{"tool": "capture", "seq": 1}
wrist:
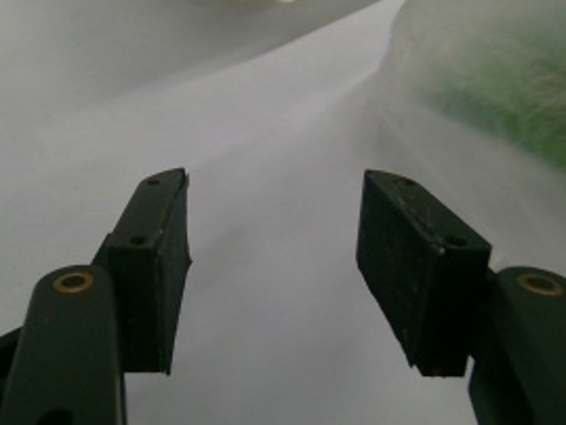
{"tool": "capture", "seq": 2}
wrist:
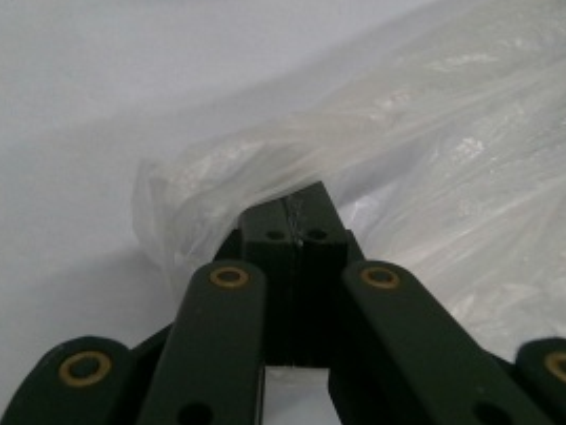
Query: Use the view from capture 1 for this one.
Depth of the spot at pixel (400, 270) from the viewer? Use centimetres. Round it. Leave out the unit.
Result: 9
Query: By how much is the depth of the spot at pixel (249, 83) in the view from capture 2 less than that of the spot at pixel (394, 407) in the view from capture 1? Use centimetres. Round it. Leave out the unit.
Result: 3
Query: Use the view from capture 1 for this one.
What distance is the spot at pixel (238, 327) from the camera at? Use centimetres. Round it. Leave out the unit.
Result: 14
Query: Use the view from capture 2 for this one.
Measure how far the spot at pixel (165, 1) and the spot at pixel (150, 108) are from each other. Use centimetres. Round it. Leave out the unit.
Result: 3
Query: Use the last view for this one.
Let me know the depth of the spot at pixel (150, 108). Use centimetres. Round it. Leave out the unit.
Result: 11
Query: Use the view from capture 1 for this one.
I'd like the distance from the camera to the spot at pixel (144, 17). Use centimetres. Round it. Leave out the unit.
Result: 17
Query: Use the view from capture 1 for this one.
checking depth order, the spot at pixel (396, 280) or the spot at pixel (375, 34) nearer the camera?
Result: spot at pixel (396, 280)
